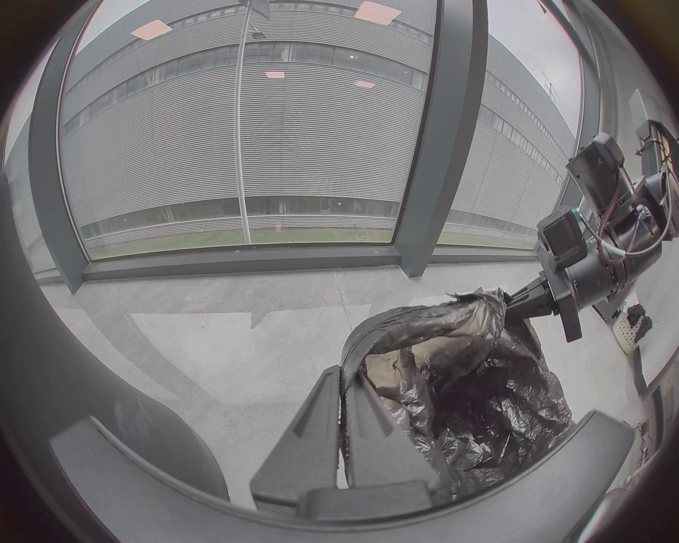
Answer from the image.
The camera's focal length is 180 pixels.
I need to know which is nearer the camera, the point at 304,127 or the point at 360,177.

The point at 304,127.

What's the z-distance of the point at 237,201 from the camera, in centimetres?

50.0 centimeters.

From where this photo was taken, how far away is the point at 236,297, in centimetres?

48.1 centimeters.

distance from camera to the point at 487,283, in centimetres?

68.3 centimeters.

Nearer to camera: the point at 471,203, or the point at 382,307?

The point at 382,307.

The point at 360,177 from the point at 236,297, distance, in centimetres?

52.4 centimeters.

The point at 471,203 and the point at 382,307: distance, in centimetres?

63.3 centimeters.

